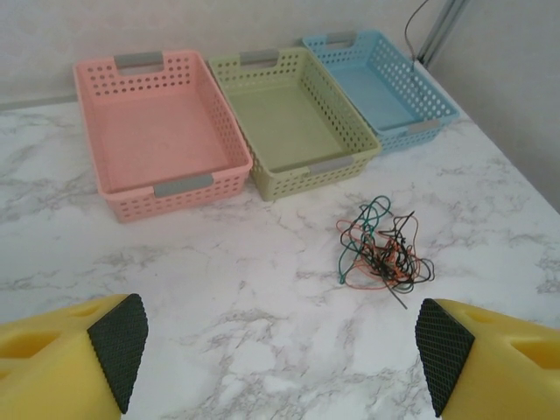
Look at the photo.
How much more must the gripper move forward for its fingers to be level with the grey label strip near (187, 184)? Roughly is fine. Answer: Around 35cm.
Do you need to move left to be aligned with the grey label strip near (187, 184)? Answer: Yes.
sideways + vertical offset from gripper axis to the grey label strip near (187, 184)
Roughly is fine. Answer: Left: 13cm, down: 12cm.
